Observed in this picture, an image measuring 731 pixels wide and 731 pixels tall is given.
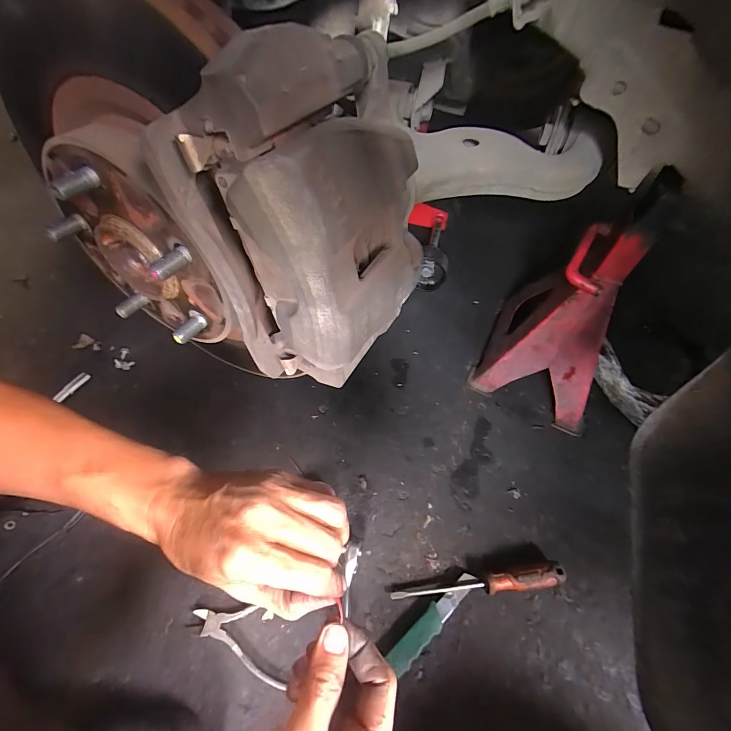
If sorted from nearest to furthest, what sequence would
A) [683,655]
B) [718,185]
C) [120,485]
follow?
[683,655] → [120,485] → [718,185]

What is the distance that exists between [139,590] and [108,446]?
1.042ft

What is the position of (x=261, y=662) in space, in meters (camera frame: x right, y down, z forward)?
(-0.122, 0.346, 0.423)

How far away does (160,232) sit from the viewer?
0.227 meters

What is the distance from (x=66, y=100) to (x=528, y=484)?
662mm

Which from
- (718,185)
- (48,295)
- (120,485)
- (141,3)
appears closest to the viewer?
(141,3)

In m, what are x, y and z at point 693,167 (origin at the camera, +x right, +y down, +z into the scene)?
(0.345, -0.208, 0.382)

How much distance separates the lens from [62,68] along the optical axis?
0.212 metres

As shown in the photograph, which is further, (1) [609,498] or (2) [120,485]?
(1) [609,498]

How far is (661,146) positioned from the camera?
372mm

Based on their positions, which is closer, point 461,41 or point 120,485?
point 120,485

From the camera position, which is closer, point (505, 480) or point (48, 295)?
point (505, 480)

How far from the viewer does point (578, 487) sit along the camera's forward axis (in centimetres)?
57.4

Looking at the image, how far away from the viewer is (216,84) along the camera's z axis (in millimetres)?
149

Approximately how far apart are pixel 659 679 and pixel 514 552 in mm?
328

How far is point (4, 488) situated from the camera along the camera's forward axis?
10.08 inches

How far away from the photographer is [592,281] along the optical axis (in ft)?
1.636

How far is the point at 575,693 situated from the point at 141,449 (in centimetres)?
54.8

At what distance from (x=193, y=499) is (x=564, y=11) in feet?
1.762

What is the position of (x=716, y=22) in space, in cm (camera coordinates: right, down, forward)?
(31.1, -30.4, 32.2)

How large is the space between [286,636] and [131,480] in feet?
1.034

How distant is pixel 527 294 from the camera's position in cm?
71.2

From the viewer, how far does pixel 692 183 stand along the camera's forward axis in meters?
0.394
